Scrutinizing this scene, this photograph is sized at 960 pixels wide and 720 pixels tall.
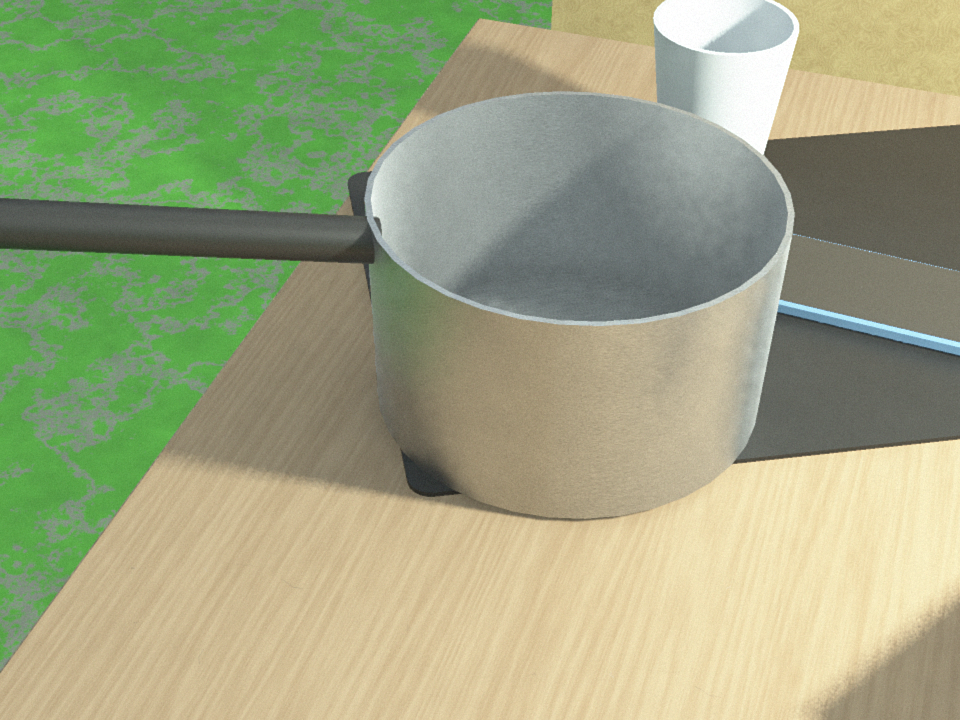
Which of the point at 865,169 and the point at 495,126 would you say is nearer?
the point at 495,126

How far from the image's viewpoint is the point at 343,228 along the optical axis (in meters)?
0.718

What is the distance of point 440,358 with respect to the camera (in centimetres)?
70.6

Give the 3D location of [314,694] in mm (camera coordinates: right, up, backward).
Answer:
(-69, -139, -659)

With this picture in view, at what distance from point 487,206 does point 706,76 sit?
15.1cm

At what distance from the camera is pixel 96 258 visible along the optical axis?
81.31 inches

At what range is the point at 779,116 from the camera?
40.89 inches

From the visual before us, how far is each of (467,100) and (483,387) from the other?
395mm

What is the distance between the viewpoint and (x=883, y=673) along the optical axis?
26.44 inches

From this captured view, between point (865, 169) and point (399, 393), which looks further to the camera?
point (865, 169)

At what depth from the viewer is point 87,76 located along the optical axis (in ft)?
8.021

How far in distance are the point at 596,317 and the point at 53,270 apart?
134.1cm

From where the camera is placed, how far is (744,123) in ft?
2.994

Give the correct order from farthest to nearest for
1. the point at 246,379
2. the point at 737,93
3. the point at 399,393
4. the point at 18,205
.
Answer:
the point at 737,93 > the point at 246,379 > the point at 399,393 > the point at 18,205

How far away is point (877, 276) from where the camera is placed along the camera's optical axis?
880 mm

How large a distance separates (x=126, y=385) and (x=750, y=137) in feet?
3.651

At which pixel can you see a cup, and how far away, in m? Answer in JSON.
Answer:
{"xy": [719, 76], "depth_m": 0.888}

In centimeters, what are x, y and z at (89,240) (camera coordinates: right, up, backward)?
(-16.9, 5.2, -68.6)
